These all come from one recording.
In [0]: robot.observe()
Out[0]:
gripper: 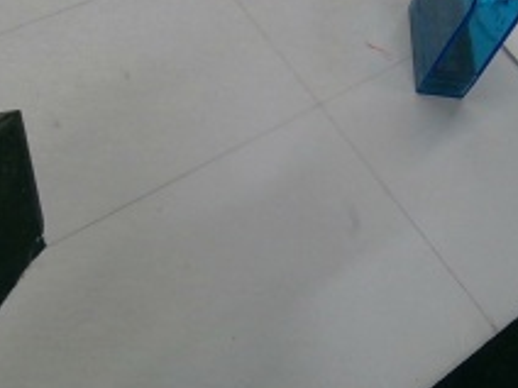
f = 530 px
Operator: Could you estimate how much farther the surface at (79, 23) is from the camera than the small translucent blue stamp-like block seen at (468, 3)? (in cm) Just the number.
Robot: 4
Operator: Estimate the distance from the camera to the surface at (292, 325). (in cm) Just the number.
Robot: 18
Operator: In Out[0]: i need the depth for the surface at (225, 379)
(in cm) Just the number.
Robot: 17
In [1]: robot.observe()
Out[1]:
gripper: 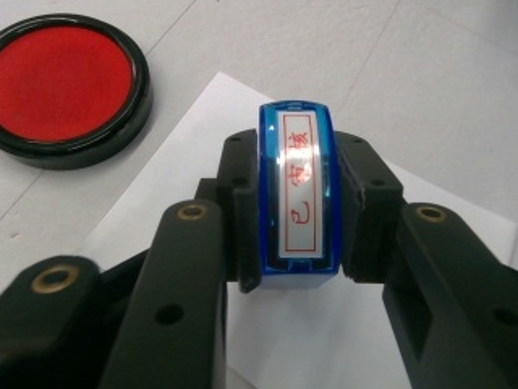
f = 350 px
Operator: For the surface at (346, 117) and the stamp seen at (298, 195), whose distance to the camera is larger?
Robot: surface at (346, 117)
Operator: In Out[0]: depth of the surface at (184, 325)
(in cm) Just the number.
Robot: 17
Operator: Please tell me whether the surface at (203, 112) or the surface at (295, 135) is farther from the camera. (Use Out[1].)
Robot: surface at (203, 112)
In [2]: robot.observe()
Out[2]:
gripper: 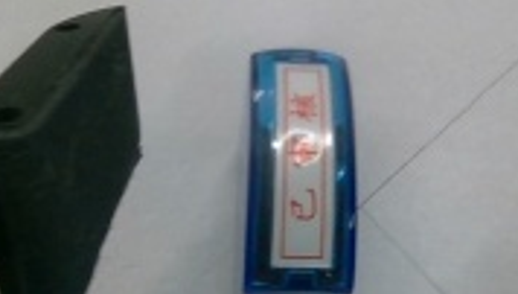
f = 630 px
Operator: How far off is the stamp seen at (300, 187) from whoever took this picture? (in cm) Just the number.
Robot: 11
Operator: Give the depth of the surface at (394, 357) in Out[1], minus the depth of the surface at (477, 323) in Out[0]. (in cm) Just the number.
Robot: -6
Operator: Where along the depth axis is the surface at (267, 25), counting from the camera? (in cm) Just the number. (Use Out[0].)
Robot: 23
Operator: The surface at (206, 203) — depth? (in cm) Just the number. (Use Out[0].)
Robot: 19
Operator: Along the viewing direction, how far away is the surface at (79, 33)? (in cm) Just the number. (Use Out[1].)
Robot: 15
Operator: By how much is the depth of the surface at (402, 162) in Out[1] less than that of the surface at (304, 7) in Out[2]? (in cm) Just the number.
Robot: 3
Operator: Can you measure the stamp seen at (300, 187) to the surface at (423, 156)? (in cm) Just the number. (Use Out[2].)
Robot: 7
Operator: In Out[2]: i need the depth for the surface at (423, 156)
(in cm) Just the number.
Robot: 17
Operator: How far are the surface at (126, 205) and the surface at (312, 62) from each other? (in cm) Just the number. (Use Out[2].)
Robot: 7
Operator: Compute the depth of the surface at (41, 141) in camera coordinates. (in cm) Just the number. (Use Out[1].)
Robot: 13
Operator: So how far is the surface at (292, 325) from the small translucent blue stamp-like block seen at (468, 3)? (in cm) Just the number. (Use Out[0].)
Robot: 13
